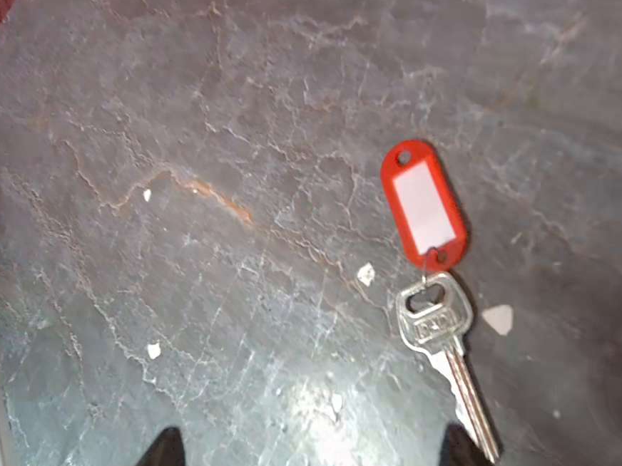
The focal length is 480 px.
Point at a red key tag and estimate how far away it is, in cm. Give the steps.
Pixel: (434, 234)
Endpoints: (402, 142), (445, 269)
Size in the image = √((445 - 402)² + (269 - 142)²) = 134 px
Actual size ≈ 4.8 cm
Depth = focal length × actual size / size in the image = 480 × 4.8 / 134 = 17.2 cm
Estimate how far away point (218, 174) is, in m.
0.239
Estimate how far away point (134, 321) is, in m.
0.243
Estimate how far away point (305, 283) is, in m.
0.193
